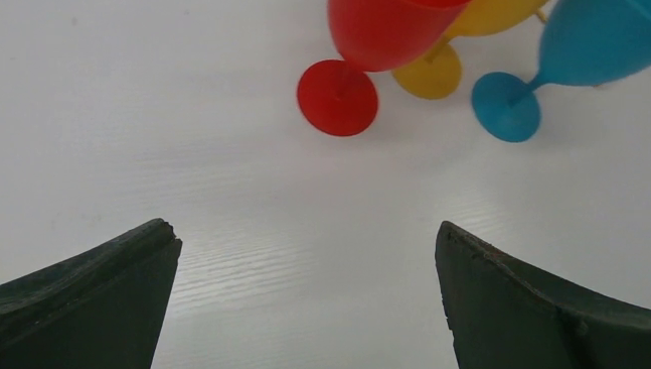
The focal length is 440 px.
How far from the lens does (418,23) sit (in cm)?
23.2

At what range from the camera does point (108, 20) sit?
359 mm

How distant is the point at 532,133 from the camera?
0.417 meters

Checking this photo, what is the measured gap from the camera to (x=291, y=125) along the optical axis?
0.367 meters

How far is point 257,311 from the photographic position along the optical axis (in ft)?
1.040

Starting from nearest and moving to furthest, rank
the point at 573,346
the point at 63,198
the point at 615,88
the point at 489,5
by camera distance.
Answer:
1. the point at 573,346
2. the point at 489,5
3. the point at 63,198
4. the point at 615,88

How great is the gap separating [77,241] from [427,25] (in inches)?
10.68

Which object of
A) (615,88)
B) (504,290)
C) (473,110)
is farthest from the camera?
(615,88)

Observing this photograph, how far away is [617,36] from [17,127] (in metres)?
0.419

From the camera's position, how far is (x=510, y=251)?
377 mm

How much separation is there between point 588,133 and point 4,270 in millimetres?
512

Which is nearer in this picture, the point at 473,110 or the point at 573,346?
the point at 573,346

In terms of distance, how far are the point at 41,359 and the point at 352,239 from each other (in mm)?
281

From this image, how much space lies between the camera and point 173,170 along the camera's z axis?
0.334 m

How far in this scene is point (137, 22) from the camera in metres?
0.365

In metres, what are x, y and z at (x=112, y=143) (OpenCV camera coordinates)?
(-0.164, -0.031, 0.330)

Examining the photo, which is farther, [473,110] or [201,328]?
[473,110]

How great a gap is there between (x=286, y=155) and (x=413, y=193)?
112 millimetres

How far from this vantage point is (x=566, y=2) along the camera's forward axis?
0.298m

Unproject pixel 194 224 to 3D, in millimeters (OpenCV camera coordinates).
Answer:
(-98, 30, 326)

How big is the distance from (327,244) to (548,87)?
285mm

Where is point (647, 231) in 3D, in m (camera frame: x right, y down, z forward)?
(0.304, 0.044, 0.415)

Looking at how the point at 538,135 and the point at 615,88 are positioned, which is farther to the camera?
the point at 615,88
